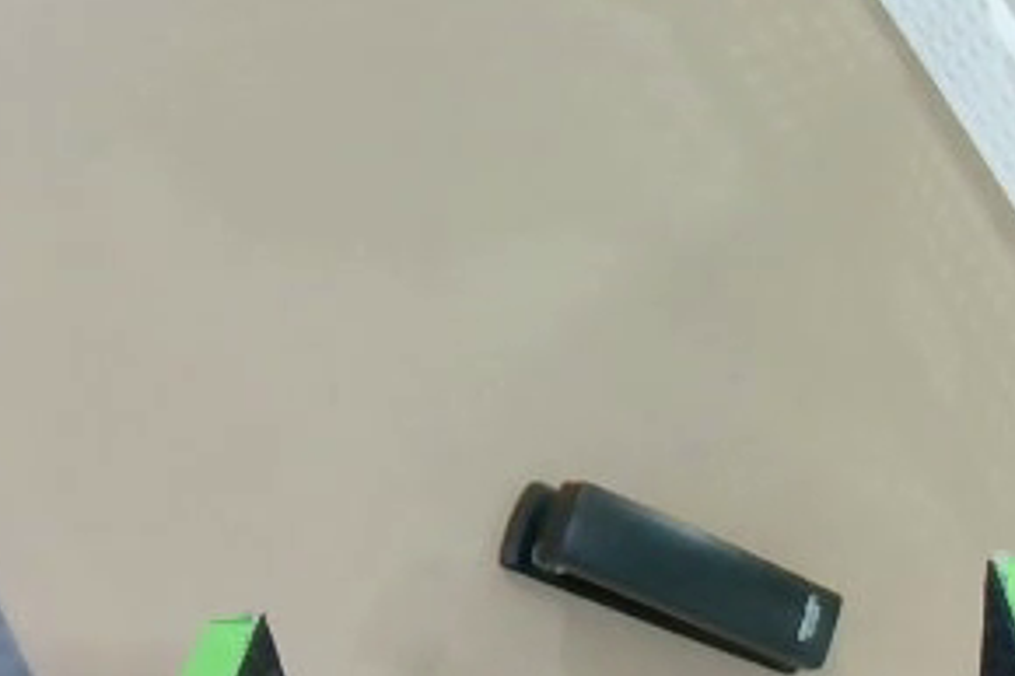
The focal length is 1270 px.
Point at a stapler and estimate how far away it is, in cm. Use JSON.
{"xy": [670, 583], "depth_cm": 41.1}
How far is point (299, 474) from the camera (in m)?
0.44
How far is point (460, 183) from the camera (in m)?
0.49
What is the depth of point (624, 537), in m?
0.41
